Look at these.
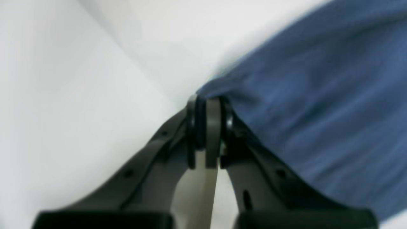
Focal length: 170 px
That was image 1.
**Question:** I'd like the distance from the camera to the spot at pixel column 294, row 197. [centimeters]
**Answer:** 5.2

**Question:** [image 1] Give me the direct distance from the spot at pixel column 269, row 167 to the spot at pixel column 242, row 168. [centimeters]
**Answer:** 1.8

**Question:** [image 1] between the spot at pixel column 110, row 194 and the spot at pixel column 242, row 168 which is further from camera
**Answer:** spot at pixel column 242, row 168

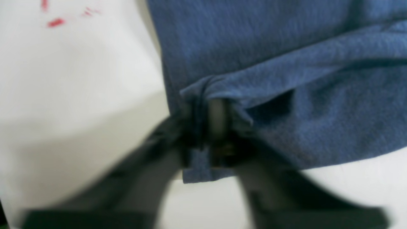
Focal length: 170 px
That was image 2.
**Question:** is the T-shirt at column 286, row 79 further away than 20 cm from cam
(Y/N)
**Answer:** N

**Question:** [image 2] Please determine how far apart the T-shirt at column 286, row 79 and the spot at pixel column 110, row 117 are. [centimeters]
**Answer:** 17.4

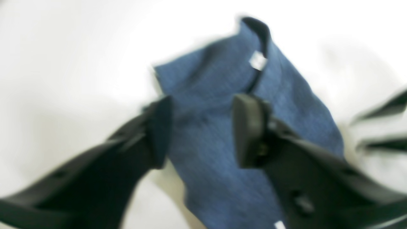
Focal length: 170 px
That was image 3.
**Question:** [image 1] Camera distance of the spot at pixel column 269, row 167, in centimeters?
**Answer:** 6.4

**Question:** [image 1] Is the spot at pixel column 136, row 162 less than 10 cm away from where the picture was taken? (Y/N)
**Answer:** Y

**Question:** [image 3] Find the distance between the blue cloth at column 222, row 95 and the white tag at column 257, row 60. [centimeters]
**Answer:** 6.0

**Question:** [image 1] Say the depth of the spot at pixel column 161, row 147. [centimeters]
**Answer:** 7.3

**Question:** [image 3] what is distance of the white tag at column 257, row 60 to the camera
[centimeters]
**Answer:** 20.8

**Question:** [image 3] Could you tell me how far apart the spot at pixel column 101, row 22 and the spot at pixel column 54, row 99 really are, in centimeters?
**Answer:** 11.8

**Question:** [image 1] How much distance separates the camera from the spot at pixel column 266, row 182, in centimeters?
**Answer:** 5.9

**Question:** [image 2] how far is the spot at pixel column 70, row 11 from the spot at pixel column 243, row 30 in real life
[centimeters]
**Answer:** 20.0

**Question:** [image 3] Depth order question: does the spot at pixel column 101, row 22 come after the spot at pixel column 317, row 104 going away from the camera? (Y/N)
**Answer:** Y

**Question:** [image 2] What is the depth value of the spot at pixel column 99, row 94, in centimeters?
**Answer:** 18.7

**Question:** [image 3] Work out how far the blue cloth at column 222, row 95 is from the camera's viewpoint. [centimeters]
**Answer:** 20.2

